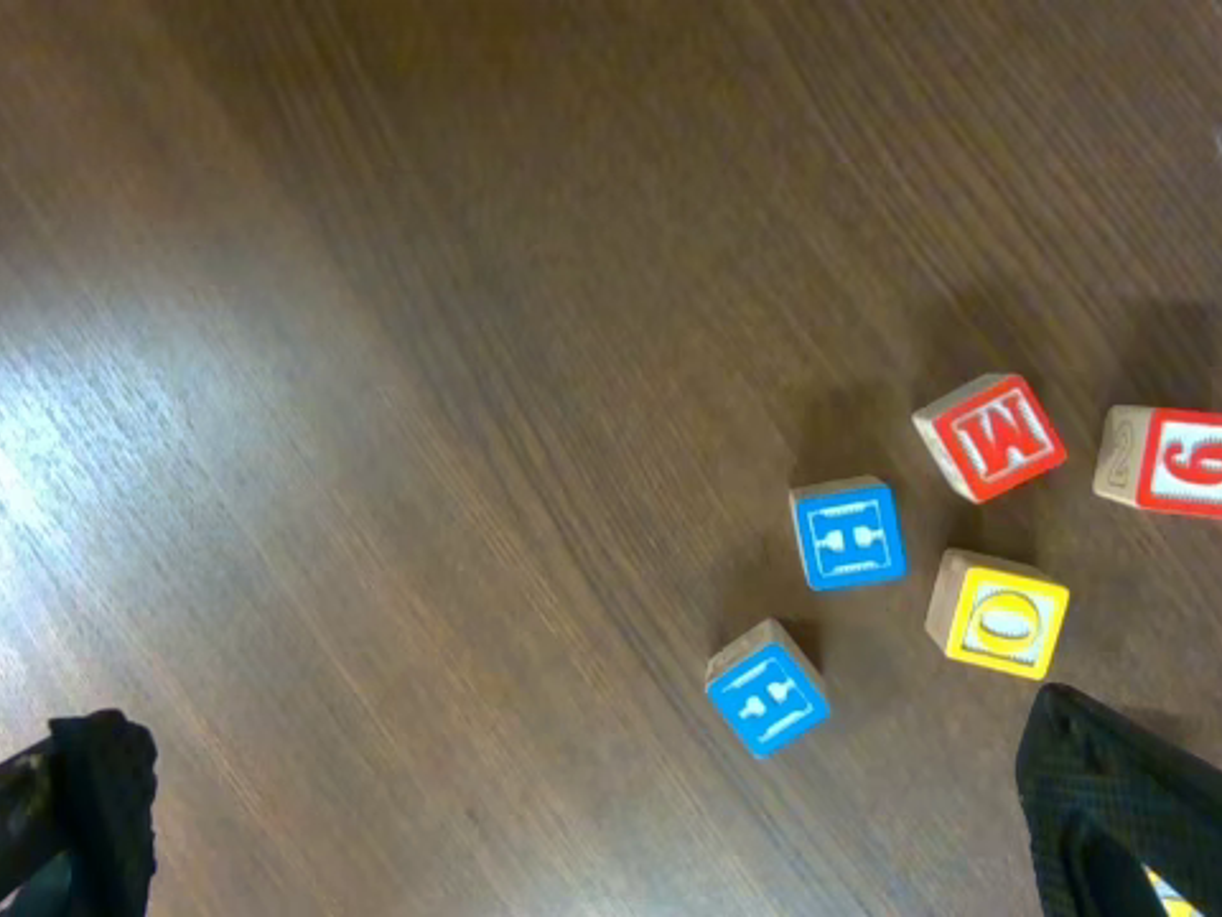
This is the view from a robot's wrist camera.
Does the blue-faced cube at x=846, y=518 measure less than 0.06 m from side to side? yes
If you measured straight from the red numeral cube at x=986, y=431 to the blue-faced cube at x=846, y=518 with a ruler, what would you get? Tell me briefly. Roughly 0.049 m in a straight line.
